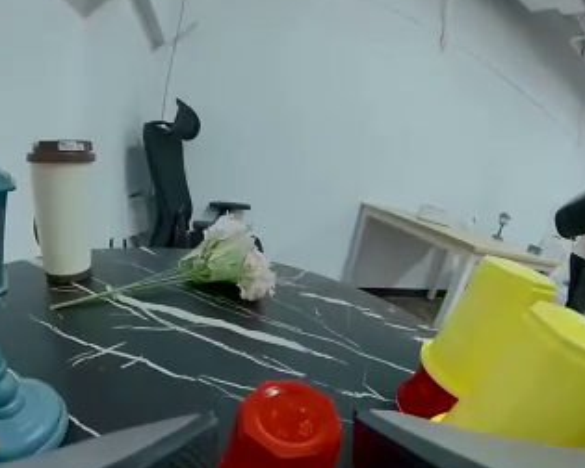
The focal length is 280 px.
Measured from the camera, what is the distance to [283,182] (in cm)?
176.1

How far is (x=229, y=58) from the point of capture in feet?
4.794

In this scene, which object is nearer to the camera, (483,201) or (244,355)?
(244,355)

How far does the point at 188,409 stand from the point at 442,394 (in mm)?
205

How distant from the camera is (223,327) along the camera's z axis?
0.295 m

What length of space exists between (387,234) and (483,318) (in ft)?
6.715

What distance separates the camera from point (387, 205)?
80.12 inches

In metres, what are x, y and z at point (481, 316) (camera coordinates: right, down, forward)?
(0.109, 0.044, 0.138)

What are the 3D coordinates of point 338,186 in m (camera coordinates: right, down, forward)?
(0.310, -0.321, 1.881)

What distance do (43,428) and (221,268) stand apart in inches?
10.54

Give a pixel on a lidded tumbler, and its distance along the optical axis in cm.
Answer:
[60, 207], 29.4 cm

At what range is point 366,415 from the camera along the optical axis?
0.094 m

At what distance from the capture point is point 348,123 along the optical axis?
5.833ft

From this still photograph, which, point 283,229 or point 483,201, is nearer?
point 283,229

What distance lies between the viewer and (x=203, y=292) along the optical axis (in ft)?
1.214

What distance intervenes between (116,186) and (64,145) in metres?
0.883

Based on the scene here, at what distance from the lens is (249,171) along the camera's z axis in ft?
5.505

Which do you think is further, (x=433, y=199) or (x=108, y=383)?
(x=433, y=199)
